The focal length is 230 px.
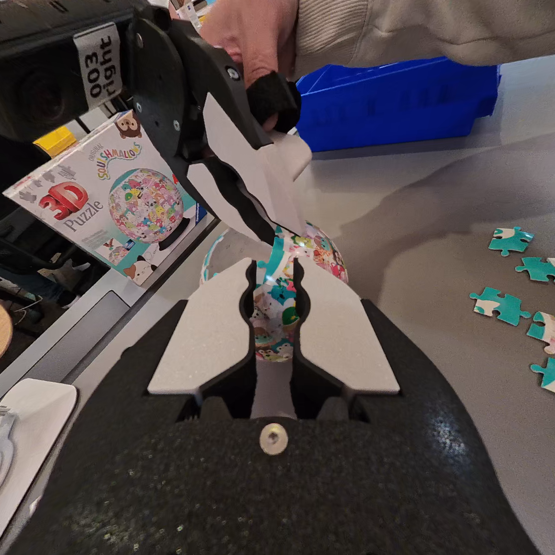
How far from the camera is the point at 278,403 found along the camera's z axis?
0.220 m

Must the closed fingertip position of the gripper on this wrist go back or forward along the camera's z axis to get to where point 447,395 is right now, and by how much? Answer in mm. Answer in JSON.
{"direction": "back", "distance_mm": 82}

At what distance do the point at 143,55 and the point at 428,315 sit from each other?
285 mm

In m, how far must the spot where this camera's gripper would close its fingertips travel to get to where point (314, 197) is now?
0.274

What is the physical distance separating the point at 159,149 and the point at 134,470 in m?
0.195

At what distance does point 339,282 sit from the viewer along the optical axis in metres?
0.104

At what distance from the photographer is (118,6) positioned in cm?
12.6

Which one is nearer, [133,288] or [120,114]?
[120,114]

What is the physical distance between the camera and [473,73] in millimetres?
277

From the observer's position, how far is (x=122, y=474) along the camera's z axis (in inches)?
1.73

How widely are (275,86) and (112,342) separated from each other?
388 mm

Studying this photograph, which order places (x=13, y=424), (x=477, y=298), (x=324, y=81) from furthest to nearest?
(x=324, y=81) > (x=13, y=424) > (x=477, y=298)

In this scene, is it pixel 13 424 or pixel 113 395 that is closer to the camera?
pixel 113 395

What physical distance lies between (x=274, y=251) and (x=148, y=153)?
337 millimetres

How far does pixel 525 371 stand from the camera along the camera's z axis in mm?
172

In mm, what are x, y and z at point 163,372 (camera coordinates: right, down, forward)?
(-32, 27, 66)

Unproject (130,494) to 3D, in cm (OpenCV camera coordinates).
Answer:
(-2.6, 3.9, 4.1)

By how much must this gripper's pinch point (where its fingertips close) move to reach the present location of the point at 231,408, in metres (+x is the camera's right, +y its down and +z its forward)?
(-0.044, 0.138, 0.084)

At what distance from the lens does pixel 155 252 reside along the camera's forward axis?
41.3cm

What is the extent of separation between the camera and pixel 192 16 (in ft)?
6.745

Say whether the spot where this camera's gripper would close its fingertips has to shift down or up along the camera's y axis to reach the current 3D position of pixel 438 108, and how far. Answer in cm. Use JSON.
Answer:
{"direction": "up", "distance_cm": 22.3}

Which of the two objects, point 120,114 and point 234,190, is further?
point 120,114

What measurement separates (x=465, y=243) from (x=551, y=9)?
167 millimetres

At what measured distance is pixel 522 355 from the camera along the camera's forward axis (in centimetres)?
17.8

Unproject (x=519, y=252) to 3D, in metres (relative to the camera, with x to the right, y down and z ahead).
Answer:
(0.230, -0.024, 0.221)

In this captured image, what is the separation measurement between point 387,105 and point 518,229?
9.69 inches

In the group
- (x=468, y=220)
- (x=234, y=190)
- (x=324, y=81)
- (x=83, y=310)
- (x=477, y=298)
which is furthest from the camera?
(x=324, y=81)
